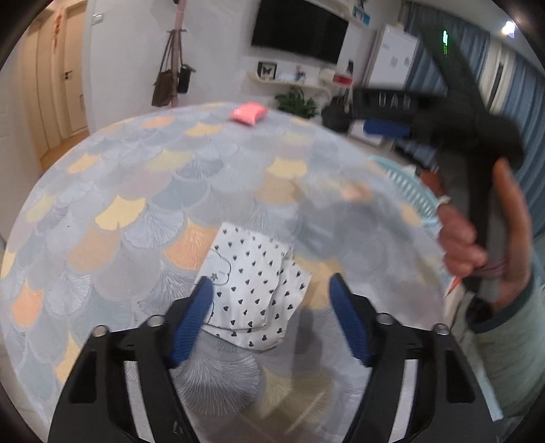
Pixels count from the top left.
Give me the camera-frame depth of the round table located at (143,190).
7 in
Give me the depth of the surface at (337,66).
71 in
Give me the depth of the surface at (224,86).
58 in
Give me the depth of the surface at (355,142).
94 in
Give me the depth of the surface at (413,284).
7 in
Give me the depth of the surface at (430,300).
6 in
